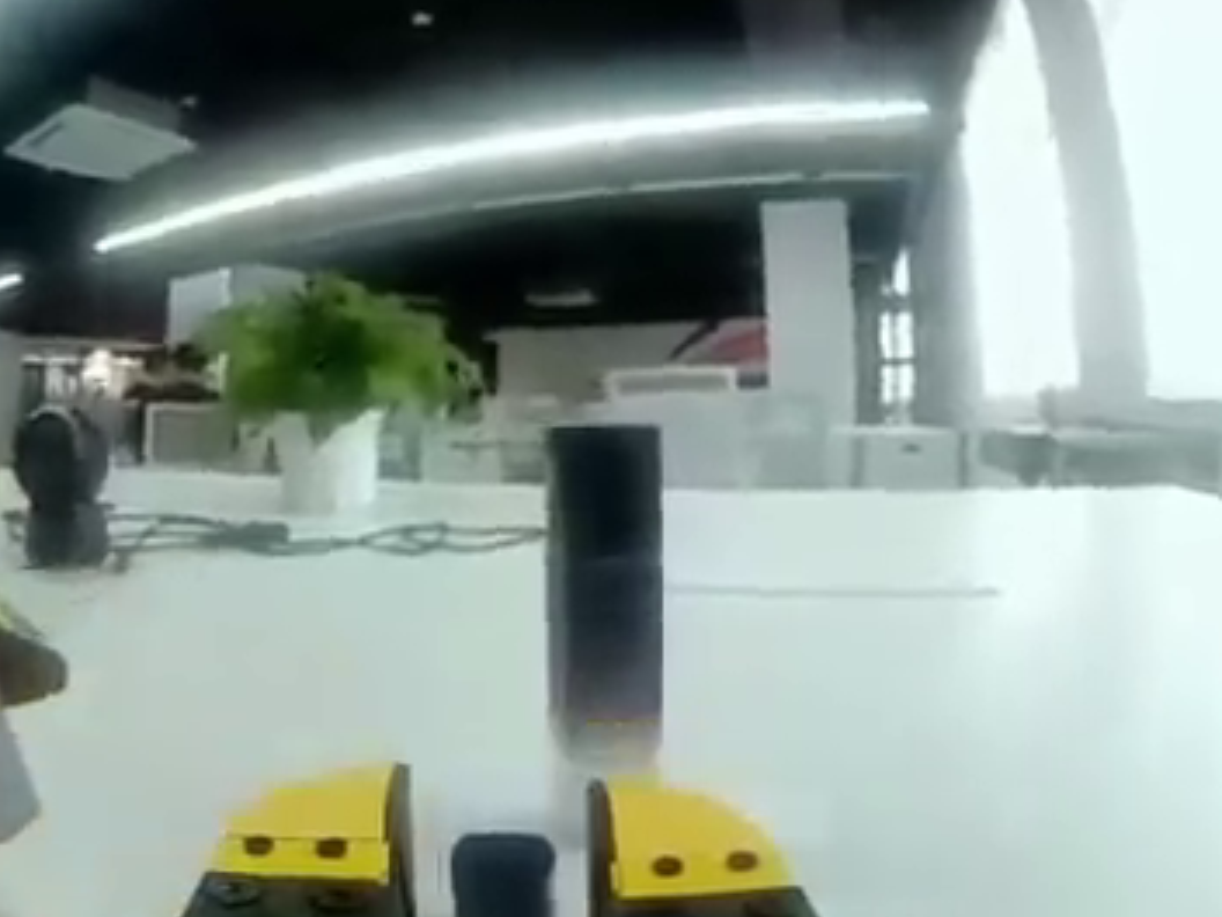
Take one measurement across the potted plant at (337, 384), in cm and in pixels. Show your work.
Physical size ≈ 26.1 cm
Endpoints: (271, 422), (443, 324)
Size in pixels = sqrt((443 - 271)^2 + (422 - 324)^2) = 198 px
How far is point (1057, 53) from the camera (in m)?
1.679
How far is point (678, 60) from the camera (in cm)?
321.1
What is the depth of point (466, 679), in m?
0.341
